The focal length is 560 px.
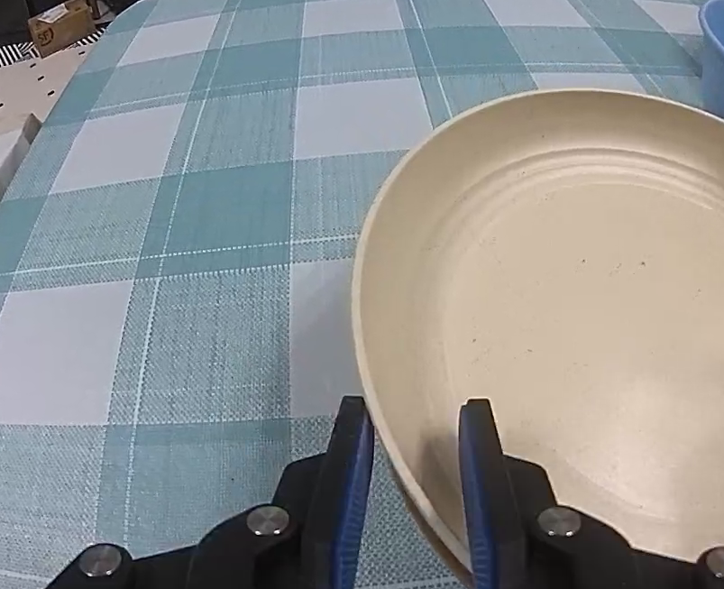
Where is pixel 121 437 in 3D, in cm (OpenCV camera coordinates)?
(-10.8, 6.3, 22.4)

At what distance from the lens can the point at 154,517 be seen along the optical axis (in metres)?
0.201

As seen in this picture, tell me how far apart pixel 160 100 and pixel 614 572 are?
1.412 feet

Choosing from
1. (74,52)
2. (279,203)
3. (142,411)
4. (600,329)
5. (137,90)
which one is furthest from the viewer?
(74,52)

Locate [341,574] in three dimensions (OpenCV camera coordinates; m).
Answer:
(-0.004, 0.040, 0.073)

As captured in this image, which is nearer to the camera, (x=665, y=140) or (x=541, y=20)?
(x=665, y=140)

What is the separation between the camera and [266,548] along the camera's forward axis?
73mm

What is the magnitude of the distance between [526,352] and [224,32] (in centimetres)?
43.3

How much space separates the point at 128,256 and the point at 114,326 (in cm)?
4.8

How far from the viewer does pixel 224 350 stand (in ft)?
0.819

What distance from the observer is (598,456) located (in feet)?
0.539

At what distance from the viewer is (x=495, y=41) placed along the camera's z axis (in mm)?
424

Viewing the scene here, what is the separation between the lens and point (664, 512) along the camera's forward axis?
0.152 meters

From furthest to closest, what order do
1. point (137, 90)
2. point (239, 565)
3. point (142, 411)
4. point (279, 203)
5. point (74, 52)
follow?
point (74, 52), point (137, 90), point (279, 203), point (142, 411), point (239, 565)

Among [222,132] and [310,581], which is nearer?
[310,581]

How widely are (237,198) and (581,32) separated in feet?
1.153

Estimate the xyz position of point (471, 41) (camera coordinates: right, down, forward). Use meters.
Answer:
(0.089, -0.215, 0.428)

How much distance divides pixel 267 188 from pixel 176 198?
5.8cm

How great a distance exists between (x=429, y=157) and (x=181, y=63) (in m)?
0.343

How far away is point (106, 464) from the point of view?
0.708ft

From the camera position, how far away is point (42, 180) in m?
0.346

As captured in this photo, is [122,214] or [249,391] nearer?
[249,391]

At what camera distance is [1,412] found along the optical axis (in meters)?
0.232
